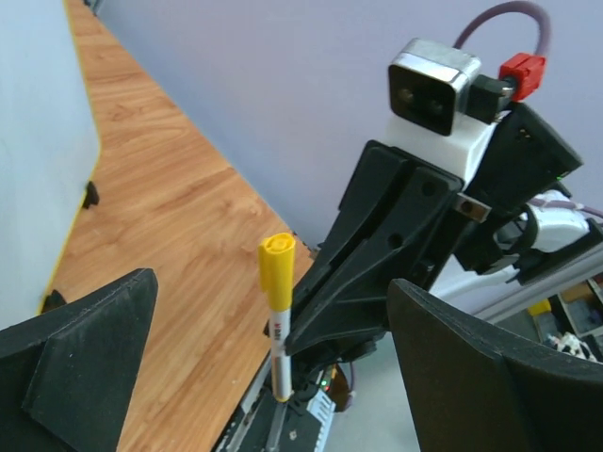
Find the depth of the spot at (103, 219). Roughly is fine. 50 cm
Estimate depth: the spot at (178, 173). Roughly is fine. 66 cm
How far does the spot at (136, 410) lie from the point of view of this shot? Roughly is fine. 39 cm
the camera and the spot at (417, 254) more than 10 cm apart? yes
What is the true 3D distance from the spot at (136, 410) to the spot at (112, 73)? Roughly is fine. 57 cm
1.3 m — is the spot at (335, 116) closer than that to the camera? yes
